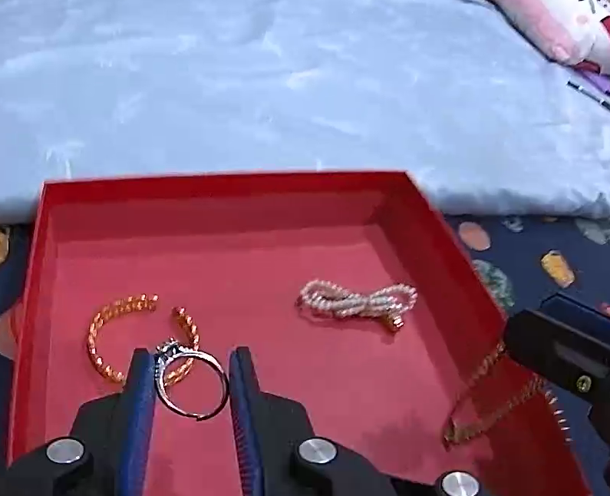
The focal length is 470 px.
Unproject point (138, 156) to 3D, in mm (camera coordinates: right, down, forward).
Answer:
(-111, -63, 300)

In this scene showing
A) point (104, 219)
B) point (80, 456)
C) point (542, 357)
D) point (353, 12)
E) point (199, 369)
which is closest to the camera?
point (80, 456)

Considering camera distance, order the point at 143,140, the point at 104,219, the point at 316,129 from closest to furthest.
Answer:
the point at 104,219 < the point at 143,140 < the point at 316,129

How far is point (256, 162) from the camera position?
323 millimetres

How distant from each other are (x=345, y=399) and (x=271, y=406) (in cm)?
15.9

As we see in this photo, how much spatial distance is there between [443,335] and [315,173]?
0.131 meters

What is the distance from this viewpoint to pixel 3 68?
342 millimetres

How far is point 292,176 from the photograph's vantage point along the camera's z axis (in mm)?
296

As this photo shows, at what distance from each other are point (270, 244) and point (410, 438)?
15.3 cm

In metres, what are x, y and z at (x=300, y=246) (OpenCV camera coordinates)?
(-0.003, -0.001, 0.318)

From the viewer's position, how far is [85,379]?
0.212 meters

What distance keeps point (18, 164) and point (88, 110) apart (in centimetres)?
8.3

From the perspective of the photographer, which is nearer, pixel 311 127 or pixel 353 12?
pixel 311 127

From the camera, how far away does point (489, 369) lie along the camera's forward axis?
246mm

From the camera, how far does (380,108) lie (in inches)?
16.82

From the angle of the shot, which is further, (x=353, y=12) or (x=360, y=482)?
(x=353, y=12)

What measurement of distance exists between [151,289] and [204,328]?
0.041 metres

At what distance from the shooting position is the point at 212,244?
0.300 meters

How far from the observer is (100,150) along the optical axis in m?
0.296

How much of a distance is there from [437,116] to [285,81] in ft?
0.511

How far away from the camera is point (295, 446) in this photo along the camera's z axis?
0.079m

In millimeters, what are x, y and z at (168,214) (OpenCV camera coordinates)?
(-84, -21, 283)

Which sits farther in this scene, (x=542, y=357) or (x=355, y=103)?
(x=355, y=103)
